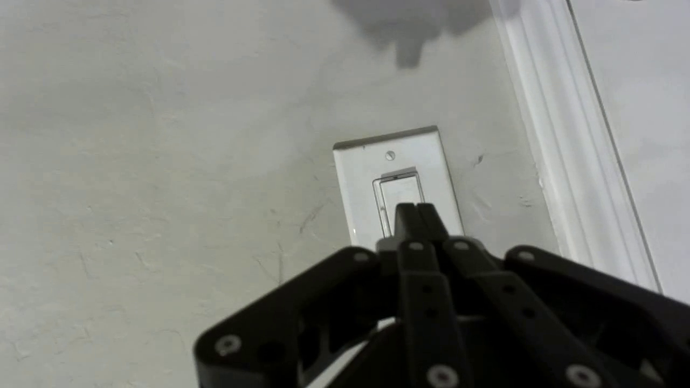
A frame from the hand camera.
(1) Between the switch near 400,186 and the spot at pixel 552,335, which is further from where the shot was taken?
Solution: the switch near 400,186
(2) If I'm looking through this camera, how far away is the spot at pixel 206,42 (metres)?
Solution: 0.297 m
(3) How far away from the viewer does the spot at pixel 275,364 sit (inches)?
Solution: 3.5 in
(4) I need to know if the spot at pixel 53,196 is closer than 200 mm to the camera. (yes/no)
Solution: no
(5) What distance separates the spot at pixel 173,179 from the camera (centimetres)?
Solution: 27.9 cm
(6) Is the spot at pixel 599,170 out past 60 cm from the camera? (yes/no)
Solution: no
